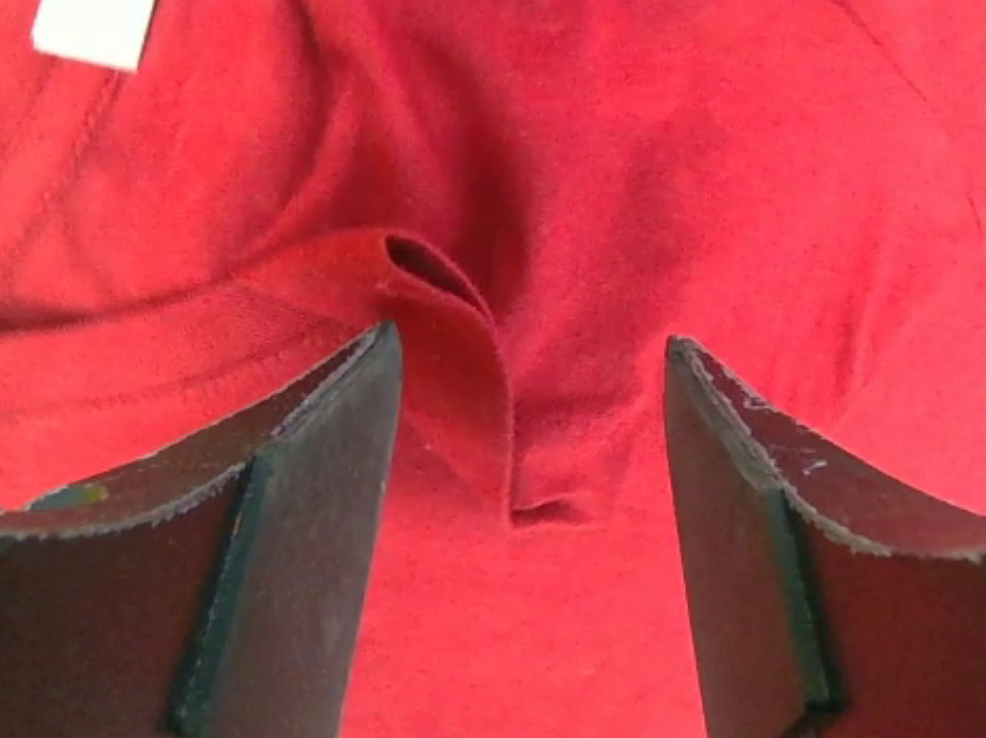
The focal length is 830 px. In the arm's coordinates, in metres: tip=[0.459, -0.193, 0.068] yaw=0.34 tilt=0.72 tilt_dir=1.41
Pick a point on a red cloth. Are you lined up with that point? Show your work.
Red cloth: at (570, 51)
Spot straight below the gripper: (500, 319)
Error right in the picture ≈ 0.023 m
Error up in the picture ≈ 0.051 m
Picture right, in the arm's axes = (cos(yaw), sin(yaw)) = (cos(0.34), sin(0.34)) = (0.943, 0.333)
Picture up, in the arm's axes = (-sin(yaw), cos(yaw)) = (-0.333, 0.943)
Move = error right · picture right + error up · picture up = 0.023 · (0.943, 0.333) + 0.051 · (-0.333, 0.943) = (0.005, 0.056) m
New position = tip + move = (0.459, -0.193) + (0.005, 0.056) = (0.464, -0.137) m
Length of the move = √(0.005² + 0.056²) = 0.056 m
Lined up (within 0.02 m)? 0.056 ≥ 0.02, so no
